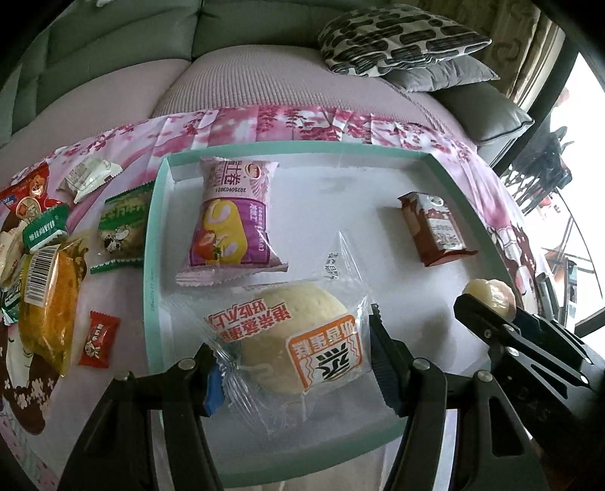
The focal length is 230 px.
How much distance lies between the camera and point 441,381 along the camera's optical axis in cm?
6.1

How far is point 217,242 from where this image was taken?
12.4cm

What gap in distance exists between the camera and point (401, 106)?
37.1 centimetres

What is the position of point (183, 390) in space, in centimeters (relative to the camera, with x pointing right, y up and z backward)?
(-3.9, -4.3, -6.1)

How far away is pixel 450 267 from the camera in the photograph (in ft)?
0.606

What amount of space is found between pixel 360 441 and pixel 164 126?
1.212 ft

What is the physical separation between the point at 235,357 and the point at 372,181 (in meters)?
0.205

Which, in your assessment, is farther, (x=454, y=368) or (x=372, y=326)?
(x=454, y=368)

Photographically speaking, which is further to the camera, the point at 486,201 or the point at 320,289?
the point at 486,201

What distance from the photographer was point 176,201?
17.0 centimetres

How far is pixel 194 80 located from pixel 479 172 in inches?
22.18

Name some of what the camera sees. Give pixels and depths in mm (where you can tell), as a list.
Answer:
- pale yellow jelly cup [492,295]: 112 mm
- pink roll-cake packet [231,215]: 128 mm
- red candy [97,340]
- green packet [121,227]: 133 mm
- brown biscuit packet [435,230]: 169 mm
- clear-wrapped pale bun [299,336]

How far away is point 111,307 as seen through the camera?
0.402 ft

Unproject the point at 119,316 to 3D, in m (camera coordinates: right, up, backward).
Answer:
(-0.127, -0.039, -0.122)

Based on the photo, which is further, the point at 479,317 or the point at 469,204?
the point at 469,204

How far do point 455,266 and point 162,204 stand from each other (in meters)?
0.259

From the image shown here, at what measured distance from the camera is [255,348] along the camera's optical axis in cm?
8.4

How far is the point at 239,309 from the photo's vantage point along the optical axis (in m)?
0.091
